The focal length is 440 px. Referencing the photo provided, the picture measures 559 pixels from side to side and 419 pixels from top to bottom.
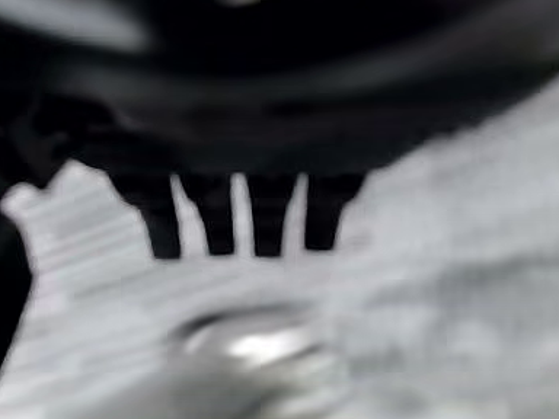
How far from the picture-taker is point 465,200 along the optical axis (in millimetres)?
547

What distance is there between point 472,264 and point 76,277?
22.47 inches

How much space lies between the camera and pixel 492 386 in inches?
20.67

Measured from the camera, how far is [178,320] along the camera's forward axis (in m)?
0.613

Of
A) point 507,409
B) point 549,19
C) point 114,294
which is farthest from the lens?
point 114,294

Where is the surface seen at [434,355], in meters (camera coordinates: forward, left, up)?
(0.539, -0.194, -0.183)

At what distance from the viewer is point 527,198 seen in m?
0.533

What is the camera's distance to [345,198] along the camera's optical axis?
9.9cm

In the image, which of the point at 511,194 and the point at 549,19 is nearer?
the point at 549,19

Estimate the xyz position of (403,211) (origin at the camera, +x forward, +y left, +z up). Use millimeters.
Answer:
(561, -155, -4)

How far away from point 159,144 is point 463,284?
0.540 m

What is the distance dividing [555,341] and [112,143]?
59.1cm

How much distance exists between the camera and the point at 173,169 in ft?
0.252

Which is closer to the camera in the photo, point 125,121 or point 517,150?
point 125,121

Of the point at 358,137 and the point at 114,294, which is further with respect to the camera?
the point at 114,294

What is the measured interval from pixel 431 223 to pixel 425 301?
0.098 meters

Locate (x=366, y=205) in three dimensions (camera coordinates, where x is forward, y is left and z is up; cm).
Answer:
(57.1, -11.0, 0.3)

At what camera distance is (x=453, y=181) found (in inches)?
21.71

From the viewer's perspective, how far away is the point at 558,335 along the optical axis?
0.517 m

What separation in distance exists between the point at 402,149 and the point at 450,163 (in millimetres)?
522

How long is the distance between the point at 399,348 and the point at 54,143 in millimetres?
542

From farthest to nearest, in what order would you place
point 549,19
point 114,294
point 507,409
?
point 114,294
point 507,409
point 549,19

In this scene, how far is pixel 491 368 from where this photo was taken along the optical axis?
1.729 ft
